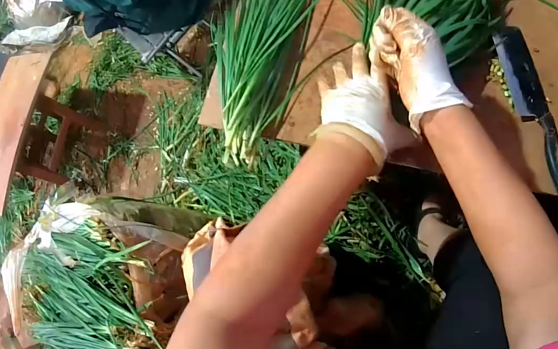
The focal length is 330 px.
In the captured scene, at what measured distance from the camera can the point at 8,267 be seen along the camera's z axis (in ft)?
2.067

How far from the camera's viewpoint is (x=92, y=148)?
1.205 m

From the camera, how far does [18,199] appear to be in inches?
49.57

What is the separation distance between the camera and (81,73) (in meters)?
1.329

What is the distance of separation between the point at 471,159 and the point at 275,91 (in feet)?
1.101

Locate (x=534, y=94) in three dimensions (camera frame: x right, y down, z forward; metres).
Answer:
(0.402, -0.114, 0.380)

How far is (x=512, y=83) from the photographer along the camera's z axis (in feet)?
1.280

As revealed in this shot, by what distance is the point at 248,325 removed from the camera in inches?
9.57

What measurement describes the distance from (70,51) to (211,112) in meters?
1.481

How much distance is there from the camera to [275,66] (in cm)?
50.9

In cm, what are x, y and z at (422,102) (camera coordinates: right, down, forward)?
(13.0, -6.4, 26.9)

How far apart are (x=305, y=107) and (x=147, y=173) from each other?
0.788 meters

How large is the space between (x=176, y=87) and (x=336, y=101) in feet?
3.069

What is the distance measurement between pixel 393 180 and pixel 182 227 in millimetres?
491

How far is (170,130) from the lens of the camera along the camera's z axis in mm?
1086

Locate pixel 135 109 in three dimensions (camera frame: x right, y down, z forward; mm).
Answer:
(-570, -249, 1178)

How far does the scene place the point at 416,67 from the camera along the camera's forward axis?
0.868 feet
